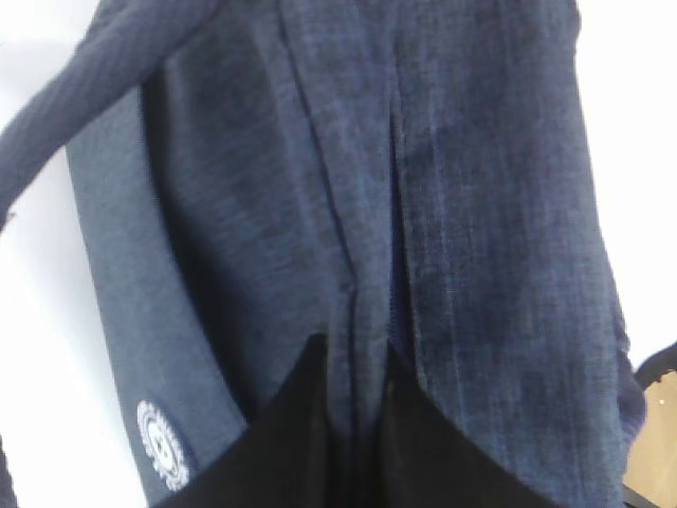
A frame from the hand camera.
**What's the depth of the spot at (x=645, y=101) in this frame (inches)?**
16

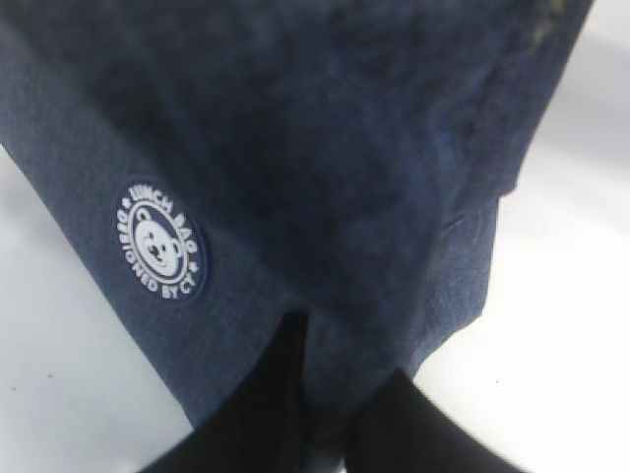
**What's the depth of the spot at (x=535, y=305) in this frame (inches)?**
10

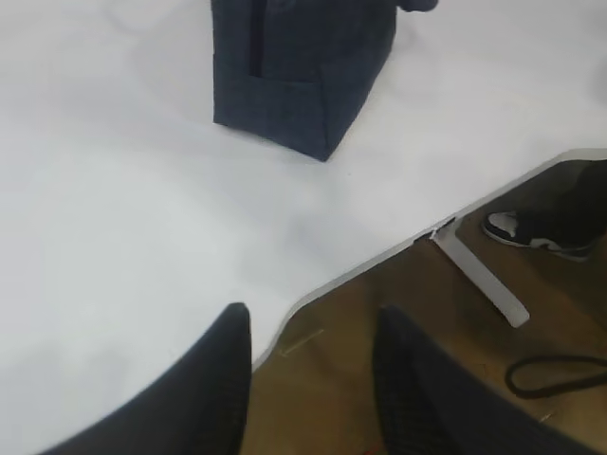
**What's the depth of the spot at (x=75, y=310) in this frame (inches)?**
14

